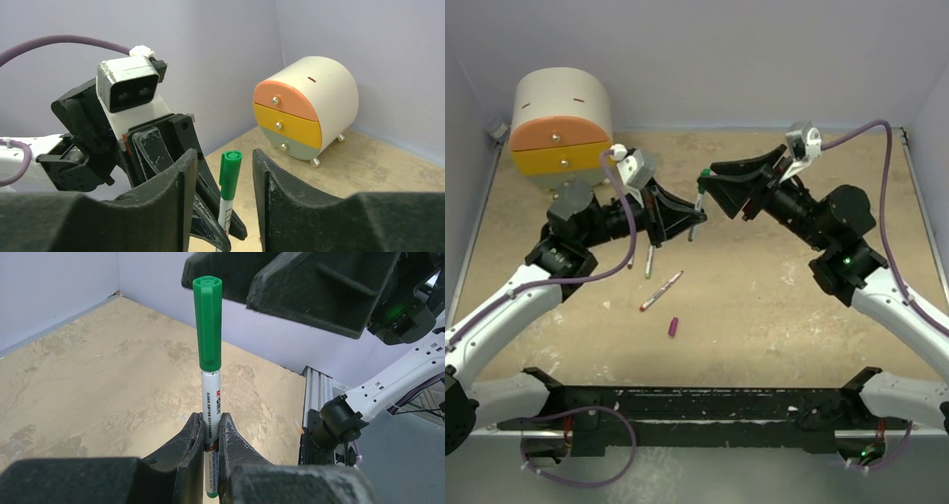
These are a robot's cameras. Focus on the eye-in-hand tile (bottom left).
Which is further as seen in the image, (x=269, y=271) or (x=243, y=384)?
(x=243, y=384)

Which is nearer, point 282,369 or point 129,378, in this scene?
point 129,378

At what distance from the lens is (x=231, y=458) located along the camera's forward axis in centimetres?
7.6

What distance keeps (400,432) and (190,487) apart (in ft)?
2.726

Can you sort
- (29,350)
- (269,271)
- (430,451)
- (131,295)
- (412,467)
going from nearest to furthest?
1. (269,271)
2. (29,350)
3. (412,467)
4. (430,451)
5. (131,295)

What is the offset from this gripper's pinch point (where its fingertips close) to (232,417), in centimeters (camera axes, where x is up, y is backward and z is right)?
(-6.7, -40.8, 2.5)

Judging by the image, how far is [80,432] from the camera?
42.8 centimetres

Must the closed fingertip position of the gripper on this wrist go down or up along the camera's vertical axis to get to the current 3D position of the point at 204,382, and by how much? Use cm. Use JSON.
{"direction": "up", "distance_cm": 2.3}

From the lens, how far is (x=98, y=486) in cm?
3.1

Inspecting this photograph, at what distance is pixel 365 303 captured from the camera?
0.117 metres

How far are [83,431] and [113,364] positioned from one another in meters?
0.191

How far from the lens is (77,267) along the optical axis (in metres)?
0.622

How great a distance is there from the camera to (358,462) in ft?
1.815

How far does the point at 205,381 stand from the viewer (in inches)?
4.52

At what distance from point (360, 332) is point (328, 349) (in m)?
0.665

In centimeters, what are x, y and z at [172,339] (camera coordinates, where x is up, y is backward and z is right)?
(12.7, -70.0, -16.7)

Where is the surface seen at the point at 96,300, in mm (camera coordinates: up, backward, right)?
(261, -738, -426)

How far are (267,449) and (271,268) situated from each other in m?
0.488

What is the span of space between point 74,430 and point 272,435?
0.424m

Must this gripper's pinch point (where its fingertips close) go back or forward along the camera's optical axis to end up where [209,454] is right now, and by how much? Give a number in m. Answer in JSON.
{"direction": "back", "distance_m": 0.020}

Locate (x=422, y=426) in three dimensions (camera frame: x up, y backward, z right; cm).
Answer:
(-15.0, -73.6, 64.9)

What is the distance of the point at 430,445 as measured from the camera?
67.8 cm

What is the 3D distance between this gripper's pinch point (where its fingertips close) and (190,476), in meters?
0.086

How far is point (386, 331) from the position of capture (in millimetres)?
227

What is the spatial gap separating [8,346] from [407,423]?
113.9 centimetres

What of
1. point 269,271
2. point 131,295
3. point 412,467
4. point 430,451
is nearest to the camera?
point 269,271

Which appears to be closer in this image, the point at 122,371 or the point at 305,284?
the point at 305,284
